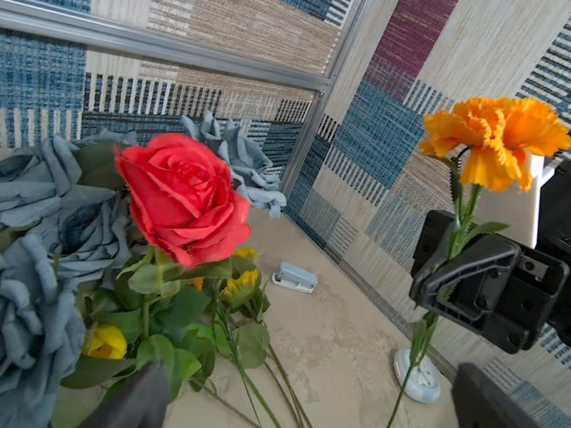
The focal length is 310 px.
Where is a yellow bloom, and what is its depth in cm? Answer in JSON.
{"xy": [505, 127], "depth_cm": 17.0}
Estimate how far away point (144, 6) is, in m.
0.461
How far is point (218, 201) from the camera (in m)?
0.185
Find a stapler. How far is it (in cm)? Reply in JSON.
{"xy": [293, 278], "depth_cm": 72.5}
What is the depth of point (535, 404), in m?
0.683
